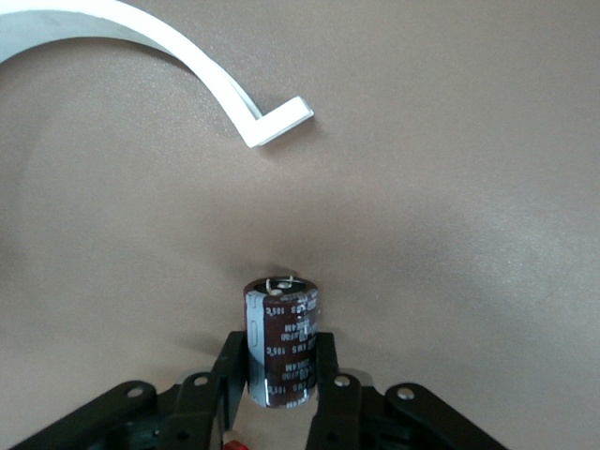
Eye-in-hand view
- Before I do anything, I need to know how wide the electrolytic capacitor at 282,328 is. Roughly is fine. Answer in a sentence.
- From the image, the width of the electrolytic capacitor at 282,328 is estimated at 3 centimetres.
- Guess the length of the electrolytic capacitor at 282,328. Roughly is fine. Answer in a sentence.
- Measured along its longest side, the electrolytic capacitor at 282,328 is about 5 centimetres.
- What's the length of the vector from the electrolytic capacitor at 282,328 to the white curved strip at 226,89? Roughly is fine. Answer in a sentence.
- A string stretched from the electrolytic capacitor at 282,328 to the white curved strip at 226,89 would measure 9 centimetres.
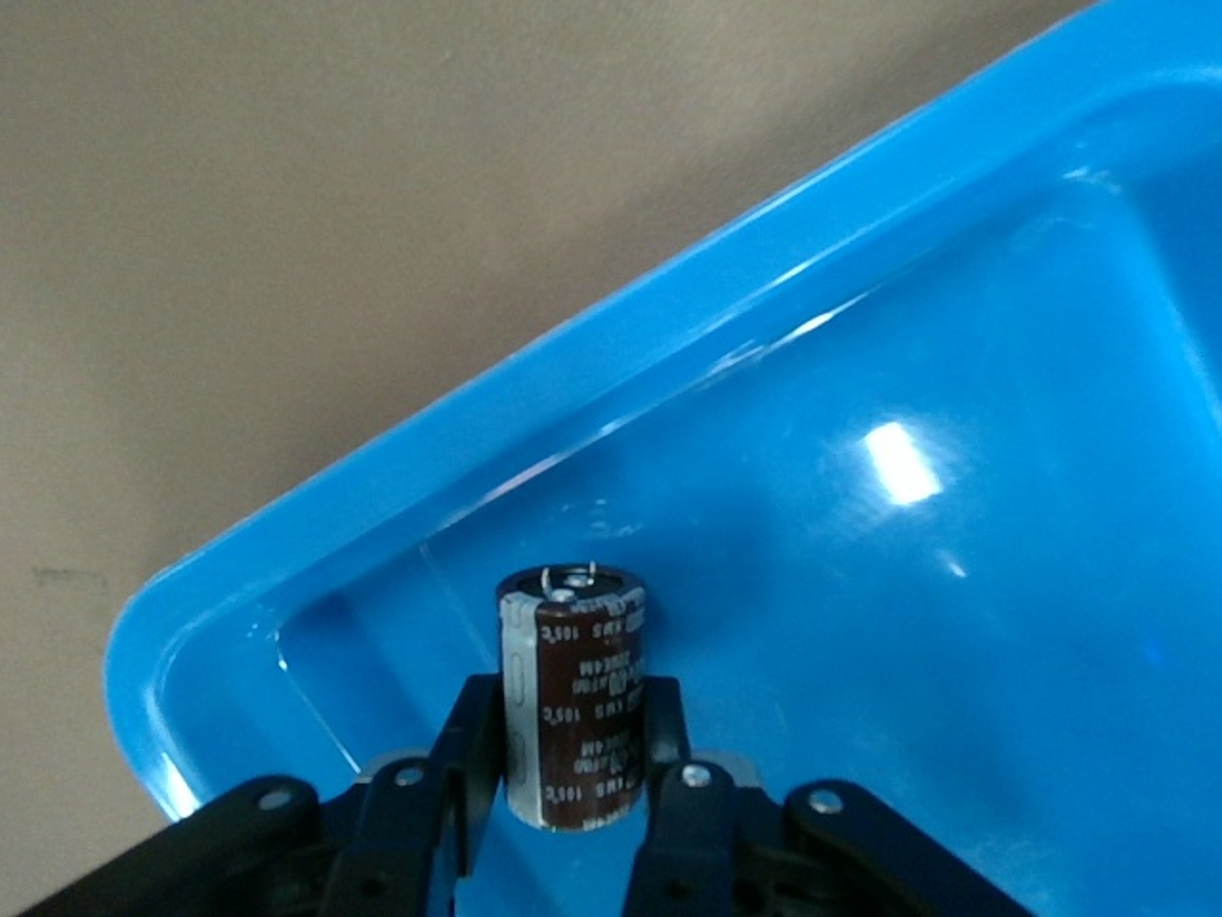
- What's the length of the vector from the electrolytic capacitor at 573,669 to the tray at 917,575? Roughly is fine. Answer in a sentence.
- A string stretched from the electrolytic capacitor at 573,669 to the tray at 917,575 would measure 8 centimetres.
